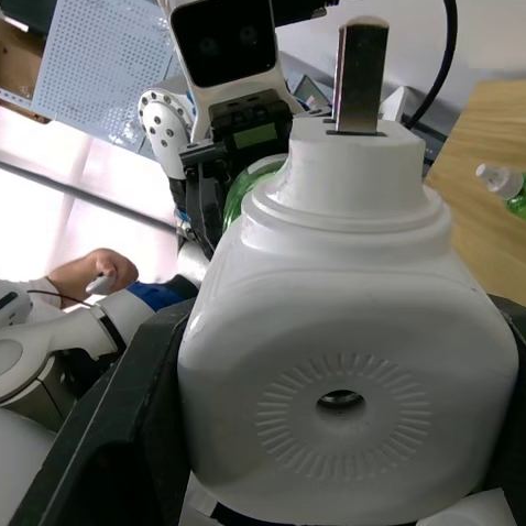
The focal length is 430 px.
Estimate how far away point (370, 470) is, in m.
0.076
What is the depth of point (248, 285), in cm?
6.3
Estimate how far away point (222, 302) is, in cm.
6.4
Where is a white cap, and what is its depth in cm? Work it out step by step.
Position in the image: (504, 182)
Edge pixels: (478, 169), (519, 190)
Size in pixels = sqrt((519 - 478)^2 + (190 - 169)^2) = 46 px
Physical size ≈ 4.4 cm
Depth = focal length * physical size / size in pixels = 430 * 4.4 / 46 = 41.1 cm
